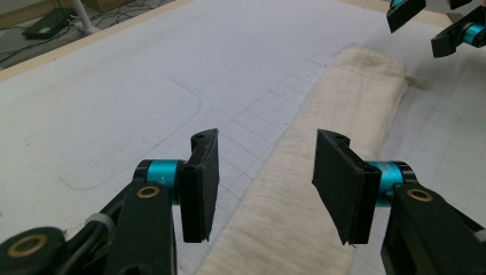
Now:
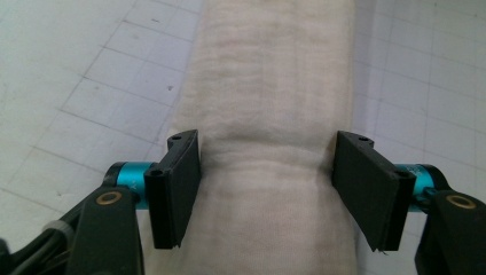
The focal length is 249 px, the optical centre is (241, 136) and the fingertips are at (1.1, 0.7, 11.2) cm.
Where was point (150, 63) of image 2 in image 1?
[278, 111]
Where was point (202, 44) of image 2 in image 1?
[309, 102]
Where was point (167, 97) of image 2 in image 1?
[283, 127]
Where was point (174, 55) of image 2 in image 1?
[291, 110]
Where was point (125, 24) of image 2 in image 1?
[269, 92]
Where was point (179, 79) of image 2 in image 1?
[290, 121]
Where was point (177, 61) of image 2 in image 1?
[291, 113]
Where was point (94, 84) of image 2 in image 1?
[250, 113]
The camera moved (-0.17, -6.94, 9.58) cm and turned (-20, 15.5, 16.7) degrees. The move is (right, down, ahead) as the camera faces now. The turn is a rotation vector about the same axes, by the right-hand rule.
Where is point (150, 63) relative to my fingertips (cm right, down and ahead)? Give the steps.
Match in image 1: (278, 111)
Lens distortion: small
Corrected for the turn = (278, 111) rotated by (20, -15.5, -16.7) degrees = (187, 16)
Disparity in y = 16 - 63 = -47 px
Pixels from centre = 16 - 136 = -120 px
Depth = (focal length * move down - pixels from centre * move ahead) / disparity = (249 * (-6.94) - (-120) * 9.58) / (-47) = (-1728.06 - (-1149.6)) / (-47) = -578.46 / (-47) = 12.3 cm
Right of the camera = (x - centre x) * depth / focal length = (150 - 241) * 12.3 / 249 = -4.5 cm
Down from the camera = (y - centre y) * depth / focal length = (63 - 136) * 12.3 / 249 = -3.6 cm
From the fingertips = (right, down, depth) - fingertips = (-4.5, -3.6, 12.3) - (1.1, 0.7, 11.2) = (-5.6, -4.3, 1.1) cm
Between the fingers? no
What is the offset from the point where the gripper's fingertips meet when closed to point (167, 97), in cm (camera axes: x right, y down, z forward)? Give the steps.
Match in image 1: (283, 127)
Lens distortion: small
Corrected for the turn = (283, 127) rotated by (20, -15.5, -16.7) degrees = (198, 33)
Disparity in y = 33 - 97 = -64 px
Pixels from centre = 33 - 136 = -103 px
Depth = (focal length * move down - pixels from centre * move ahead) / disparity = (249 * (-6.94) - (-103) * 9.58) / (-64) = (-1728.06 - (-986.74)) / (-64) = -741.32 / (-64) = 11.6 cm
Right of the camera = (x - centre x) * depth / focal length = (167 - 241) * 11.6 / 249 = -3.4 cm
Down from the camera = (y - centre y) * depth / focal length = (97 - 136) * 11.6 / 249 = -1.8 cm
From the fingertips = (right, down, depth) - fingertips = (-3.4, -1.8, 11.6) - (1.1, 0.7, 11.2) = (-4.5, -2.5, 0.4) cm
Between the fingers? no
